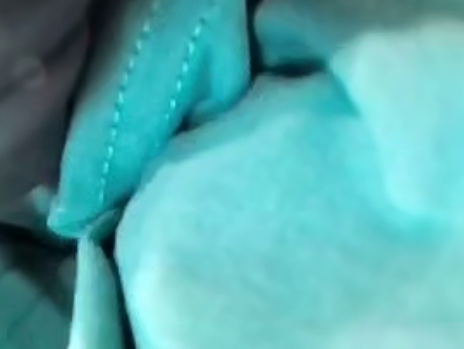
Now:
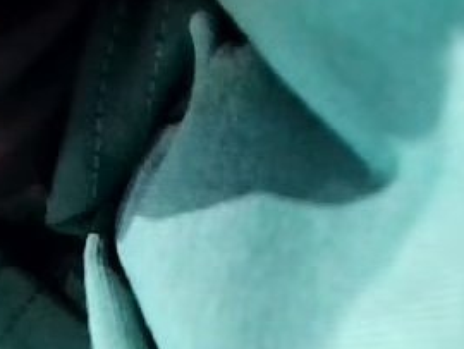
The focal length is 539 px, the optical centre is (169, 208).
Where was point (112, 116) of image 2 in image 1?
moved
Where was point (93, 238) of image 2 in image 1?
on the gripper
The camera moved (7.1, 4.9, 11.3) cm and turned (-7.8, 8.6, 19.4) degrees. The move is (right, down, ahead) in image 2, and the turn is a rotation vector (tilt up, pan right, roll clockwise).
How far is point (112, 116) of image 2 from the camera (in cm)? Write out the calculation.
Match in image 1: it moved, so can't triangulate
Estimated depth: about 7.5 cm
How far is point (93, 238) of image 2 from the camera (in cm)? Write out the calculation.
Match in image 1: it moves with the camera, so can't triangulate
Estimated depth: about 7.5 cm
